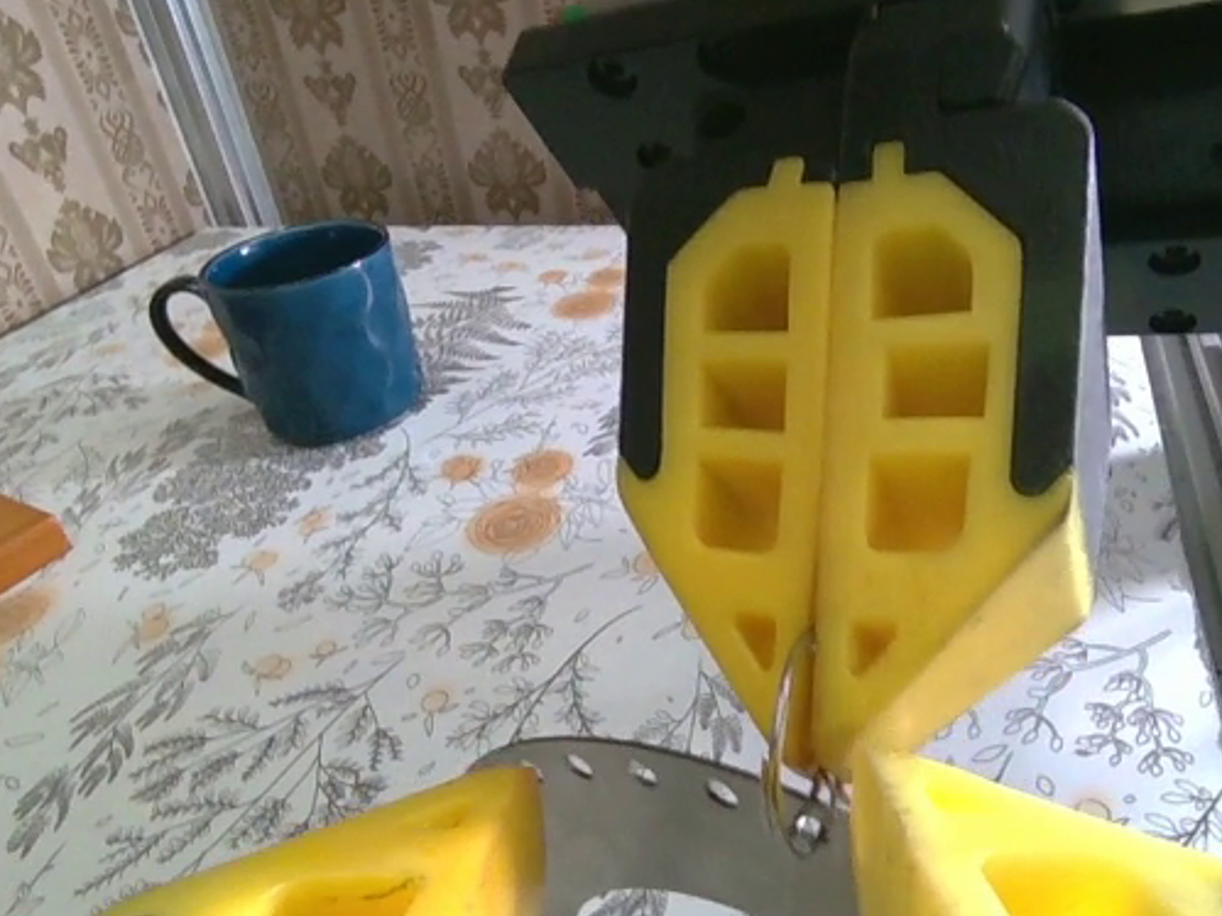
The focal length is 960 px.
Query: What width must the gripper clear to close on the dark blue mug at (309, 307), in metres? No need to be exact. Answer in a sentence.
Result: The dark blue mug at (309, 307) is roughly 0.12 metres across.
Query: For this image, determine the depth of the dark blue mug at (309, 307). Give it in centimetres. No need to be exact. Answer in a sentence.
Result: The z-distance from the camera to the dark blue mug at (309, 307) is 42 centimetres.
